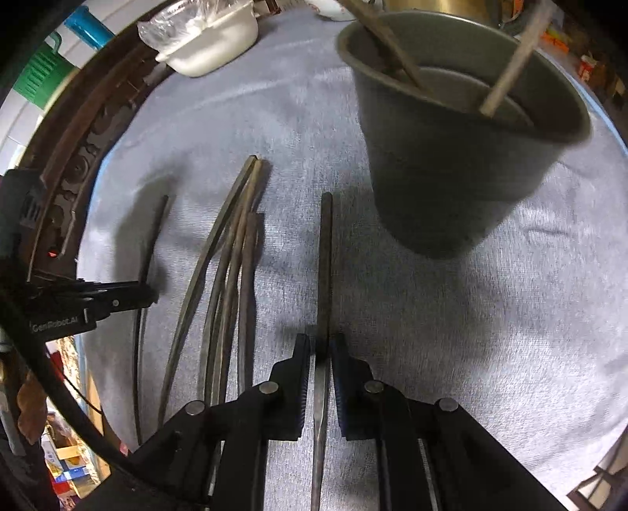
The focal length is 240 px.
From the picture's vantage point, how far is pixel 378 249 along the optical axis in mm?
131

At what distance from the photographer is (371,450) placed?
4.35 inches

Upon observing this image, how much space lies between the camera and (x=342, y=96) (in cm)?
16.2

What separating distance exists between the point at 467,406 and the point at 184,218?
243 millimetres

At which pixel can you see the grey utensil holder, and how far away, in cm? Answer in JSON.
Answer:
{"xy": [450, 177], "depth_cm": 5.3}

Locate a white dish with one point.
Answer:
(211, 43)

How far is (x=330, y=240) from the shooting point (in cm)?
14.0

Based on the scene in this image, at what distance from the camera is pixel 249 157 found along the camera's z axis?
0.527 feet

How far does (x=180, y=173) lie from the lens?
19.6cm

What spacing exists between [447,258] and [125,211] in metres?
0.328

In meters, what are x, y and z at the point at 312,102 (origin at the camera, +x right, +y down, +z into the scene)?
(-0.004, -0.151, 0.169)

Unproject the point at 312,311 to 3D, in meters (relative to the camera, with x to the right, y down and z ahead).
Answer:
(-0.003, 0.019, 0.135)

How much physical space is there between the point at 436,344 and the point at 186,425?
119mm

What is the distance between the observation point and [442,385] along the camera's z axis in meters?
0.108

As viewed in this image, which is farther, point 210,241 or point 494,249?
point 210,241

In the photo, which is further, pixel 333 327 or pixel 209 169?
pixel 209 169

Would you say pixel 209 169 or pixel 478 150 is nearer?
pixel 478 150

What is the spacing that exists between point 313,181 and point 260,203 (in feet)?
0.130

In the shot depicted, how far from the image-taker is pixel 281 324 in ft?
0.454
